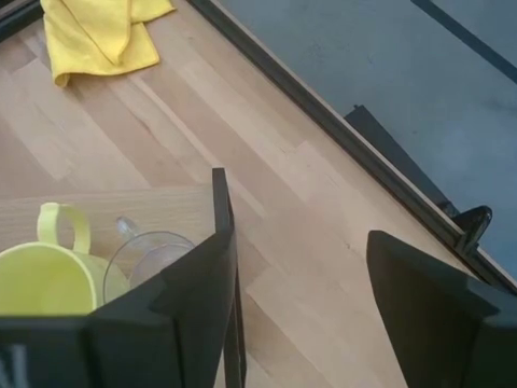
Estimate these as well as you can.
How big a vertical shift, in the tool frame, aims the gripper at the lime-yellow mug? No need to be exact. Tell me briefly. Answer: 92 mm down in the wrist view.
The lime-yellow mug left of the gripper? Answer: yes
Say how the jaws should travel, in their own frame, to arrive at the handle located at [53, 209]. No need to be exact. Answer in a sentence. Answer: Shift 169 mm to the left, 44 mm down and 135 mm forward.
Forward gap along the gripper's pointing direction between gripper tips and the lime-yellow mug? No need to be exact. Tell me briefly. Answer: Something like 118 mm.
